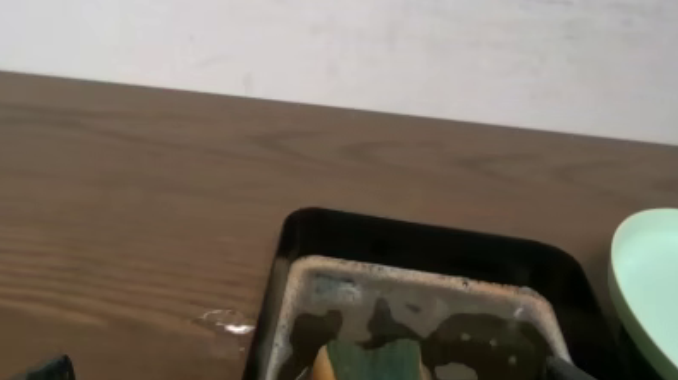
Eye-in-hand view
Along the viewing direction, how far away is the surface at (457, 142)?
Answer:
57.9 cm
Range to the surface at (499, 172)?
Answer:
53.4 cm
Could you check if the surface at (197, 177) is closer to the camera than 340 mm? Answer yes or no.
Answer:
no
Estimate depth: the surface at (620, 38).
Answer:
58.2 cm
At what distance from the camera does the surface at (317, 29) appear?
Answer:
56.7 cm
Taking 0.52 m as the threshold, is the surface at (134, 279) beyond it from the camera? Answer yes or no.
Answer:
no
